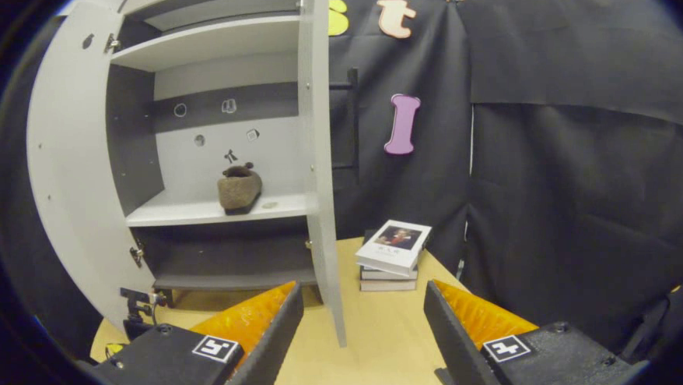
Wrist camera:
[request] Depth reading at the white cabinet shelf near (204, 210) (m)?
[reply] ~0.535 m
[request] Depth of pixel (327, 327) from the viewer (m)?
[reply] ~0.522 m
[request] From this vantage point, how far off is pixel (546, 127) (m)?
[reply] ~0.688 m
